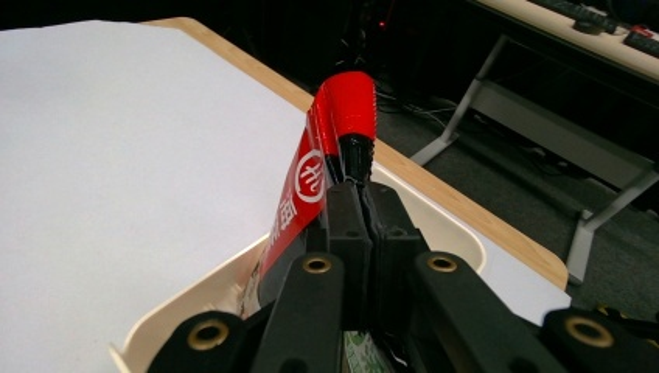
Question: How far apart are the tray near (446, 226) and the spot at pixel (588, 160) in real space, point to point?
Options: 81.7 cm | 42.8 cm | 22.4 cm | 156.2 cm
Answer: 156.2 cm

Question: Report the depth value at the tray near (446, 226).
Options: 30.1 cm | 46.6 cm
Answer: 30.1 cm

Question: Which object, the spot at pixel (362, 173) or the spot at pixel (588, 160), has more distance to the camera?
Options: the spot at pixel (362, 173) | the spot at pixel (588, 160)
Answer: the spot at pixel (588, 160)

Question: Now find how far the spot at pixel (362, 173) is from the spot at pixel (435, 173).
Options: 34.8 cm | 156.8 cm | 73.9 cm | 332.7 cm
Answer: 156.8 cm

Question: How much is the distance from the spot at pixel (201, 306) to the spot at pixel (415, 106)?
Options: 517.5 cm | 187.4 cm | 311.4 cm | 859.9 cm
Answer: 187.4 cm

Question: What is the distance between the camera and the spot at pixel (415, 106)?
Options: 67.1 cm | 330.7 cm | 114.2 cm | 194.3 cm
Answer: 194.3 cm

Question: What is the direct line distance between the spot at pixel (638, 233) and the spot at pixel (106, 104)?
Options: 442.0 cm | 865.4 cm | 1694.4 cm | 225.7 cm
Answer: 225.7 cm

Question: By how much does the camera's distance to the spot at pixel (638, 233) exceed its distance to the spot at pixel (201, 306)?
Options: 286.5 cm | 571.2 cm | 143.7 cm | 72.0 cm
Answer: 143.7 cm

